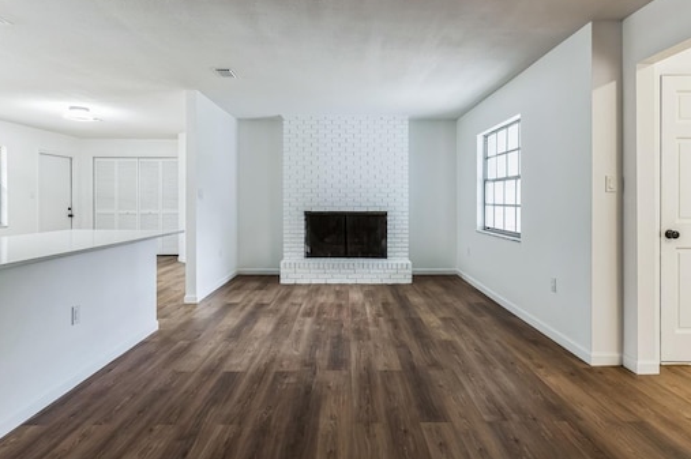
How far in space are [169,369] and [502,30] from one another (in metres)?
3.41

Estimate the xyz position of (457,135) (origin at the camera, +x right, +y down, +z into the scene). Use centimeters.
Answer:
(177, -149, 630)

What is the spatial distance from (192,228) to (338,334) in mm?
2182

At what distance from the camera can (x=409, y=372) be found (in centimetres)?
284

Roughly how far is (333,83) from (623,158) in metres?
2.76

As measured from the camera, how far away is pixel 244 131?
6411 mm

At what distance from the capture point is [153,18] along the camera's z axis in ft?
8.90

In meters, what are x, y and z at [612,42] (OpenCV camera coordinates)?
(1.90, -1.33, 2.77)

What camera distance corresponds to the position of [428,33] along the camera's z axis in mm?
2916

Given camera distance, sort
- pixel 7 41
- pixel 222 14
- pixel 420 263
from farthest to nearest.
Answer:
pixel 420 263, pixel 7 41, pixel 222 14

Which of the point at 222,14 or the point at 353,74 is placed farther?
the point at 353,74

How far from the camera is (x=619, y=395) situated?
2476 millimetres

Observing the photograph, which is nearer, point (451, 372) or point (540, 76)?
point (451, 372)

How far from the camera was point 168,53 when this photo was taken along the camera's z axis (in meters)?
3.40

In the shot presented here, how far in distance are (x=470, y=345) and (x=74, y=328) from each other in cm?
287

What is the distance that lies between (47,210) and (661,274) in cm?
925

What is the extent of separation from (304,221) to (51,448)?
14.2ft

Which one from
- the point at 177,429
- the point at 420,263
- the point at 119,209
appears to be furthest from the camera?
the point at 119,209

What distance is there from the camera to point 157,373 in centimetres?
286

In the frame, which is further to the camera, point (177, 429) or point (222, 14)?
point (222, 14)

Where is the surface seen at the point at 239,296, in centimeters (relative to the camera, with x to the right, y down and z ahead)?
(-131, 81, 509)

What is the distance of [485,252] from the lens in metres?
5.15

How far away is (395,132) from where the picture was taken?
239 inches
